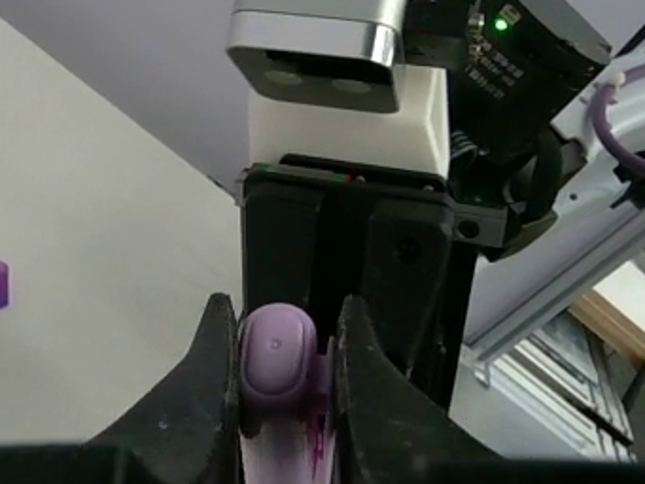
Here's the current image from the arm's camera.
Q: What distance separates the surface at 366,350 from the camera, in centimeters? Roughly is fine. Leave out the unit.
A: 11
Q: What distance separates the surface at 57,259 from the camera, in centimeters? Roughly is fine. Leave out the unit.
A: 55
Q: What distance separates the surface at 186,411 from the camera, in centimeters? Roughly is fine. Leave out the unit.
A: 9
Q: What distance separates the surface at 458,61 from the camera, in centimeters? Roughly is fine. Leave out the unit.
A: 19
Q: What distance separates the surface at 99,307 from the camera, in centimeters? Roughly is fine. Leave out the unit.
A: 55
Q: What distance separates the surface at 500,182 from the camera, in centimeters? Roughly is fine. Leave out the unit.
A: 31
